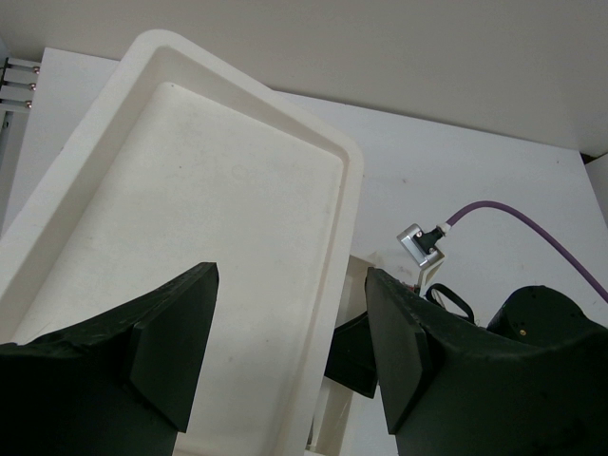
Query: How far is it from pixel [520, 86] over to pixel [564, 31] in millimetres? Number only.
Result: 116
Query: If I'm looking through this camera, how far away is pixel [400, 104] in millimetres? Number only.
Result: 689
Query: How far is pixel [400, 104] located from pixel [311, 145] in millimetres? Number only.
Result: 437
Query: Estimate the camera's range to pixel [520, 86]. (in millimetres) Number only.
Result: 658
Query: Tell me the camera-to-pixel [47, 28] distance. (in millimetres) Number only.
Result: 489
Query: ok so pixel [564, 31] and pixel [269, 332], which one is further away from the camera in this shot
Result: pixel [564, 31]
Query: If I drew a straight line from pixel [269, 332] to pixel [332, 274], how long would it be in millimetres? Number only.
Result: 62
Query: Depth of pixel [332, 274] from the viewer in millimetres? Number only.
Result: 277
